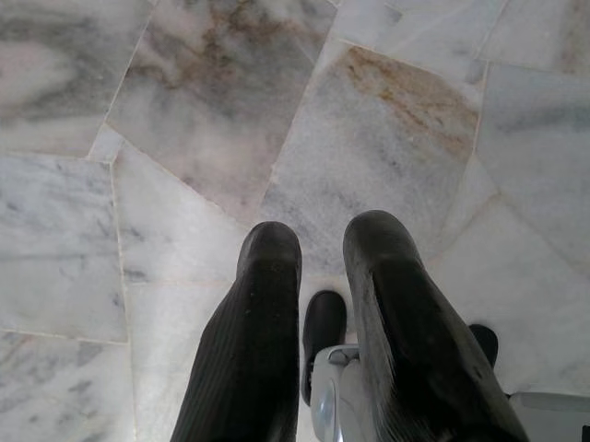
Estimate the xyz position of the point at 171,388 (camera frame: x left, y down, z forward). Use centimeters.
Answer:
(21.7, 28.6, 63.5)

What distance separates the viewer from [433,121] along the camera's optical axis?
2.138 feet

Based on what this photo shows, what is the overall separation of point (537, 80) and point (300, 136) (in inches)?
17.12

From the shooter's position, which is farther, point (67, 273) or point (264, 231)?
point (67, 273)

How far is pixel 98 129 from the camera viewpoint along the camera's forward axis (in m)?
0.651

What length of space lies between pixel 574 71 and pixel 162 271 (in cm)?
80.9

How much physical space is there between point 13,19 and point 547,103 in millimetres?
963

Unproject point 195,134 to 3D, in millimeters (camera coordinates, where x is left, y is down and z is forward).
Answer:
(179, -152, 650)

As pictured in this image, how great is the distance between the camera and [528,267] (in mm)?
642

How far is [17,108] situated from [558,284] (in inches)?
39.34

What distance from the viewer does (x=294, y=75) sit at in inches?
25.78

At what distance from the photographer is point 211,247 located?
641 millimetres

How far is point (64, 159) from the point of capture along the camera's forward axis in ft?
2.129

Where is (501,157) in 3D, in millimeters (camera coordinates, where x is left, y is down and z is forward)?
(-355, -112, 649)

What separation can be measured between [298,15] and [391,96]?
221mm

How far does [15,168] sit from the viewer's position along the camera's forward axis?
2.130 feet

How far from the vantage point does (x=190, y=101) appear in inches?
25.69

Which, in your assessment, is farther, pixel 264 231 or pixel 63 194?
pixel 63 194

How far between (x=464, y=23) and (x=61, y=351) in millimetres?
916

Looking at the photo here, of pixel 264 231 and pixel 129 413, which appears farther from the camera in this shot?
pixel 129 413

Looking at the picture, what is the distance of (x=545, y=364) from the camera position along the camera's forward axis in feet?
2.088
